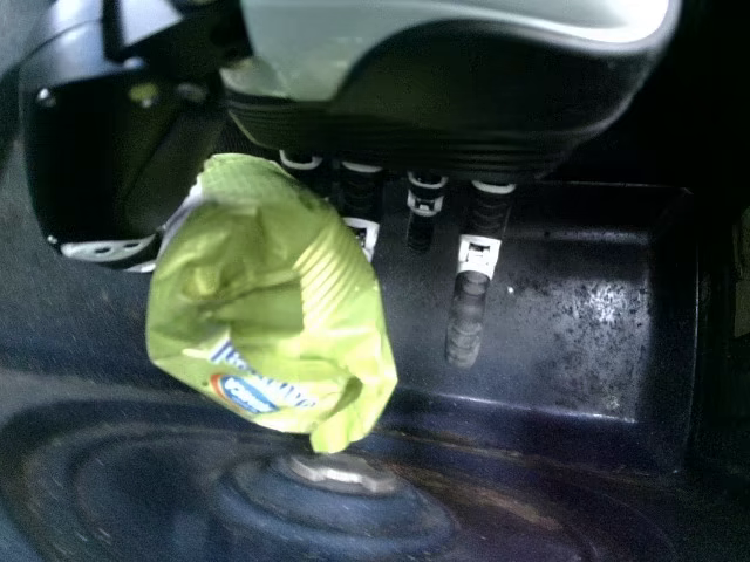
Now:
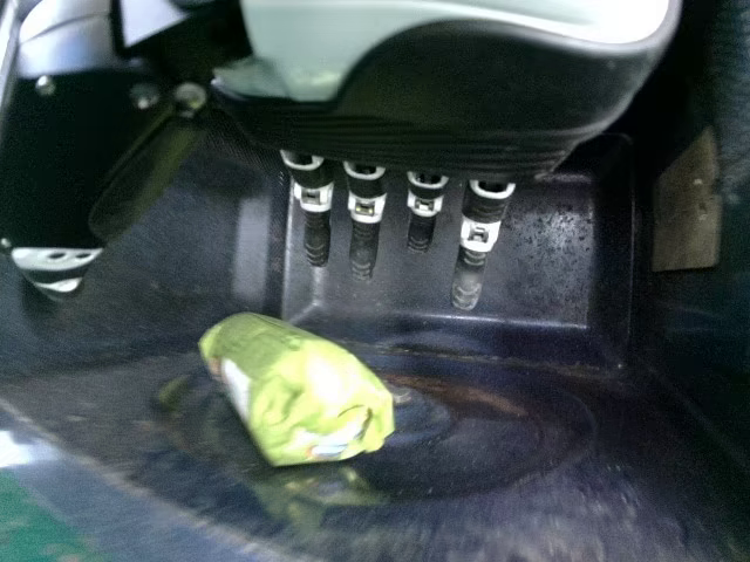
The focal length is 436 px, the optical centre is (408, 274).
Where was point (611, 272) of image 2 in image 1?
[668, 353]
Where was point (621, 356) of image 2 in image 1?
[678, 459]
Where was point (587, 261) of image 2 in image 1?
[639, 340]
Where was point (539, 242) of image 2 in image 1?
[581, 314]
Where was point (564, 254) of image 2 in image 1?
[611, 330]
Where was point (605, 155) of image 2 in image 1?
[662, 212]
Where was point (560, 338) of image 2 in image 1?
[601, 435]
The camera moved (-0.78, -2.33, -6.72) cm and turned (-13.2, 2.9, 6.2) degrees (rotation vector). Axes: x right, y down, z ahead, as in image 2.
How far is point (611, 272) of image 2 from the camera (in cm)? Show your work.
Match in image 1: (668, 353)
Lens distortion: too large to triangulate
Estimated depth ≈ 31.9 cm
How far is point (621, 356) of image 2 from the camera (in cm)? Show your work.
Match in image 1: (678, 459)
Lens distortion: too large to triangulate
Estimated depth ≈ 29.8 cm
